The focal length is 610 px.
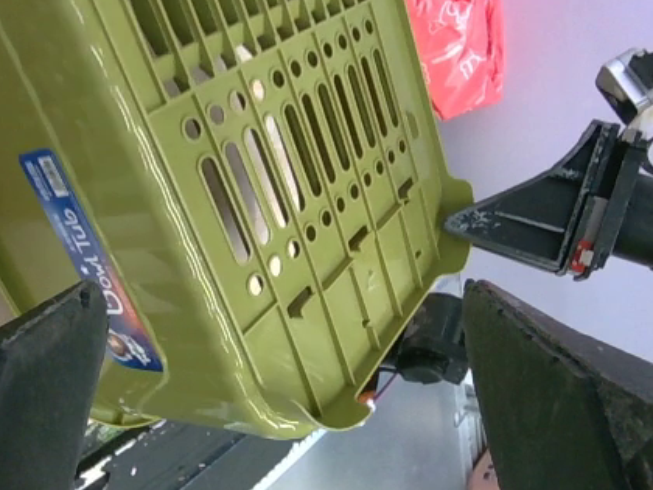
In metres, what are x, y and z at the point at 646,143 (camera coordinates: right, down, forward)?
(0.192, -0.061, 0.375)

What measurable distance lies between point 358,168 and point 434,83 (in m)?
0.487

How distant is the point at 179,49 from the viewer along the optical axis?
9.44 inches

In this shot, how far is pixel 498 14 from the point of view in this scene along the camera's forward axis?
0.822m

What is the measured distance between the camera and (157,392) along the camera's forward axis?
11.72 inches

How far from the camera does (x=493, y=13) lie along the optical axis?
0.816 meters

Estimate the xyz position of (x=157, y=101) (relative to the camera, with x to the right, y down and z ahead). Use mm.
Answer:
(-66, -56, 231)

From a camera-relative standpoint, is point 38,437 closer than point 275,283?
Yes

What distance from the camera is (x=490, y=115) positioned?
2.873 feet

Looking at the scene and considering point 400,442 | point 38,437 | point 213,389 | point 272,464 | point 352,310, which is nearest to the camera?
point 38,437

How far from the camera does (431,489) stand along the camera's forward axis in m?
0.914

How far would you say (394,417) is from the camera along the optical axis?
80.8cm

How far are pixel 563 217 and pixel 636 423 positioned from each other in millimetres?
341

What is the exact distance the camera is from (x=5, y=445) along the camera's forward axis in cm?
9.4

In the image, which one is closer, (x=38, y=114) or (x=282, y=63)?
(x=38, y=114)

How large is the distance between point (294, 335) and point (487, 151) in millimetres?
669

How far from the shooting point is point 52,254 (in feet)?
0.930

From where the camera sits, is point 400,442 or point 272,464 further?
point 400,442

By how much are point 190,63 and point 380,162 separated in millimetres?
155

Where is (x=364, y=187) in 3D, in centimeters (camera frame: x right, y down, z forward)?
(2.1, -3.4, 35.3)

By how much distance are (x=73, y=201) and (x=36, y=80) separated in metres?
0.053

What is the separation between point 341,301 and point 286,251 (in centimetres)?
5.4

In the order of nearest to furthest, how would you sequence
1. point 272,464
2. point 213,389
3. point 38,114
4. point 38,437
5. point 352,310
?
point 38,437 < point 38,114 < point 213,389 < point 352,310 < point 272,464
